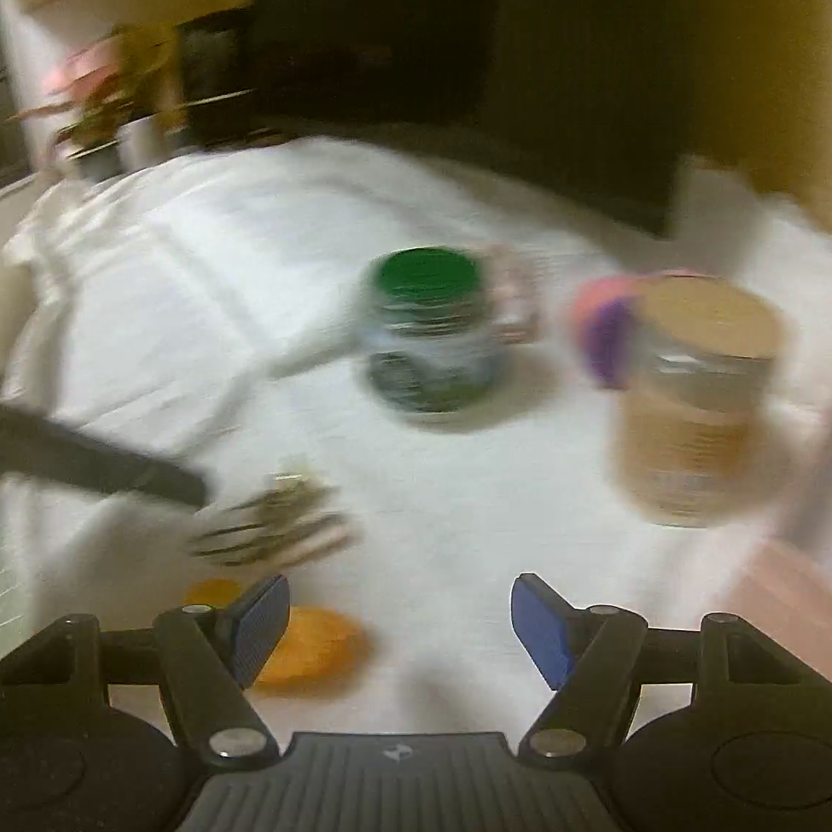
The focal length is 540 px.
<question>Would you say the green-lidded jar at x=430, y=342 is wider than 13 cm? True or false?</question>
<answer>False</answer>
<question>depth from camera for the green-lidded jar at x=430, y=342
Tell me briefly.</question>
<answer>Seen from the camera, the green-lidded jar at x=430, y=342 lies at a depth of 270 mm.</answer>
